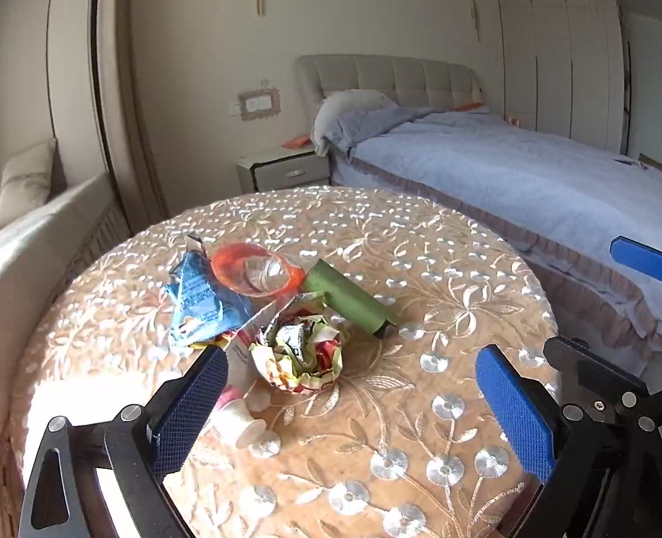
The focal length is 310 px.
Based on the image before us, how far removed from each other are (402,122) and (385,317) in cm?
171.5

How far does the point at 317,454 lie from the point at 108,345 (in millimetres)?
279

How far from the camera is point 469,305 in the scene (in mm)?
291

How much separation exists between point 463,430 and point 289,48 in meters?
2.162

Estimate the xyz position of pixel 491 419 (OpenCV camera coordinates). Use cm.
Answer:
(11.3, 10.9, 17.9)

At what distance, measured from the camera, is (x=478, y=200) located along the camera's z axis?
956 mm

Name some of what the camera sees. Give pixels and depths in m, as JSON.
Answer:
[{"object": "blue bag", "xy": [199, 299], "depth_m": 0.253}, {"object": "round table", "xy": [398, 431], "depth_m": 0.189}, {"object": "crumpled yellow-red wrapper", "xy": [301, 351], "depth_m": 0.209}, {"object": "nightstand", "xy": [283, 172], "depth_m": 1.612}, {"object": "bed", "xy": [522, 172], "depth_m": 0.832}, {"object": "small white cup", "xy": [239, 419], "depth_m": 0.182}]

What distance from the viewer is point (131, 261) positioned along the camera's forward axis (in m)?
0.471

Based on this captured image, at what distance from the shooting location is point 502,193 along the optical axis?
86.5 cm

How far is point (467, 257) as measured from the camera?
0.369m

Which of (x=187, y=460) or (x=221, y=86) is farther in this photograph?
(x=221, y=86)

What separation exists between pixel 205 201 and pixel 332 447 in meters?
1.925

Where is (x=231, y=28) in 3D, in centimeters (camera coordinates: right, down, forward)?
(-64.3, -147.8, 138.6)

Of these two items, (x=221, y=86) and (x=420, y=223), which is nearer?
(x=420, y=223)

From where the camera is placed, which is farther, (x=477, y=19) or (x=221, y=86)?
(x=477, y=19)

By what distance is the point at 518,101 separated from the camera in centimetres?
262.6

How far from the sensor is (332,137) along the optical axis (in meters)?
1.577

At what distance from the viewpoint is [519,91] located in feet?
8.357
